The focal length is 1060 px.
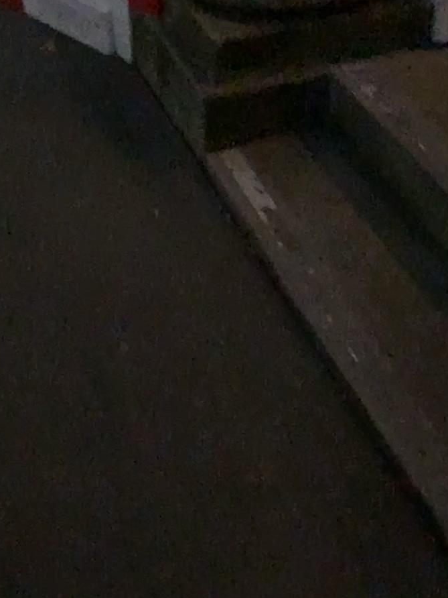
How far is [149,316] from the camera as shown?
2205 mm

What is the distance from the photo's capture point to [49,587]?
66.1 inches

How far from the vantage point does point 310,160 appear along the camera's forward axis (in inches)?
102

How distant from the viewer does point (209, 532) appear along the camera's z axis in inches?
69.3

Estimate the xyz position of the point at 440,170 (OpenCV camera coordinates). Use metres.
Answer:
(0.45, -0.27, 2.22)

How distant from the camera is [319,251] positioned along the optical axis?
230 centimetres

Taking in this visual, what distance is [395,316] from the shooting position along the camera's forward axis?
212 cm

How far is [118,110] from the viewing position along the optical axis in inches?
114

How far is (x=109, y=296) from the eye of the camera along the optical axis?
2262 millimetres

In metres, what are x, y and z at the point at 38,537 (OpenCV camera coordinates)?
(-0.30, 0.39, 1.75)

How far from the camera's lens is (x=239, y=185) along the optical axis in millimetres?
2511

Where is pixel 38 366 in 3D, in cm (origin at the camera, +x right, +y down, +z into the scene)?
(-37, 13, 209)
